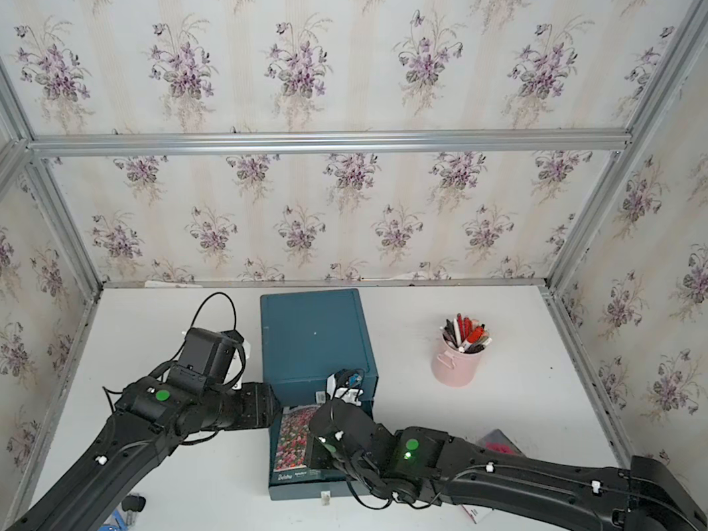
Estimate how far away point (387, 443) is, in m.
0.602
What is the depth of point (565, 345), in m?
1.130
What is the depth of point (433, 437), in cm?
57.0
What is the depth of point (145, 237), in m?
1.156
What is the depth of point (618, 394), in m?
1.050
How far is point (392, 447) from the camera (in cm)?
60.5
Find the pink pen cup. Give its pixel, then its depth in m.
(454, 368), 0.973 m
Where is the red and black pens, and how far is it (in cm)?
(459, 332), 100.1 cm
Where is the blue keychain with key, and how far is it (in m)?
(132, 505), 0.843 m
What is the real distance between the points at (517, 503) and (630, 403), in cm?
70.1
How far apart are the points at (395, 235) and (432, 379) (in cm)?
36.3
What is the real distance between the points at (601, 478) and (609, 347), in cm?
74.5
